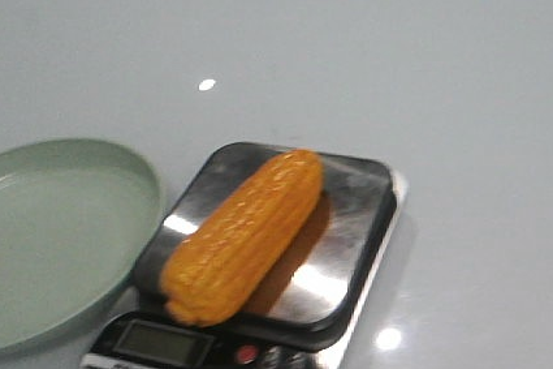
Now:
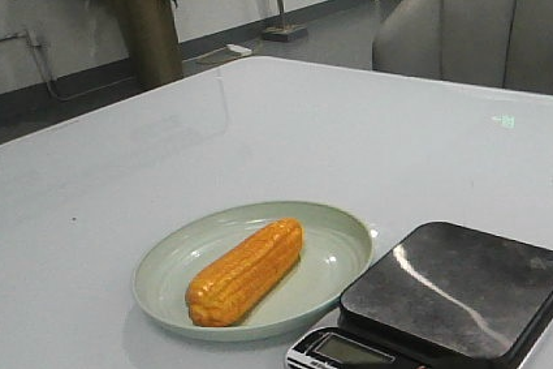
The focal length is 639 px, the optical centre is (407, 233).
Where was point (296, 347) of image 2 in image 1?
[93, 348]
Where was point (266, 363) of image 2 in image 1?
[66, 365]
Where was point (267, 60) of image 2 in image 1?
out of view
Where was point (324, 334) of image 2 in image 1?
[124, 323]
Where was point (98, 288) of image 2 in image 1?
out of view
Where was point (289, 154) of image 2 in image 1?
[47, 59]
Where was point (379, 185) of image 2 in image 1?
[168, 87]
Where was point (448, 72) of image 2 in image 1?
out of view
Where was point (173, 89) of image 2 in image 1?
out of view
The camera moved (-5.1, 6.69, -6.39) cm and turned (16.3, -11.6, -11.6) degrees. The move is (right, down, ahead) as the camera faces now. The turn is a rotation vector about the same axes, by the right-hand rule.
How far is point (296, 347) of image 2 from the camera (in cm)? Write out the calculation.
Match in image 1: (93, 348)
Lens distortion: small
With the camera's turn undone = (93, 348) rotated by (-16.3, 11.6, 11.6) degrees = (188, 477)
Parallax in y = 477 − 347 = 130 px
Pixels from centre = 477 − 233 = 244 px
Depth = (focal length × move down − pixels from centre × move ahead) / parallax = (639 × 6.69 − 244 × (-6.39)) / 130 = (4274.91 − (-1559.16)) / 130 = 5834.07 / 130 = 44.9 cm
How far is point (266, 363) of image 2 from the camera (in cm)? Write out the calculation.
Match in image 1: (66, 365)
Lens distortion: small
With the camera's turn undone = (66, 365) rotated by (-16.3, 11.6, 11.6) degrees = (160, 488)
Parallax in y = 488 − 363 = 125 px
Pixels from centre = 488 − 233 = 255 px
Depth = (focal length × move down − pixels from centre × move ahead) / parallax = (639 × 6.69 − 255 × (-6.39)) / 125 = (4274.91 − (-1629.45)) / 125 = 5904.36 / 125 = 47.2 cm
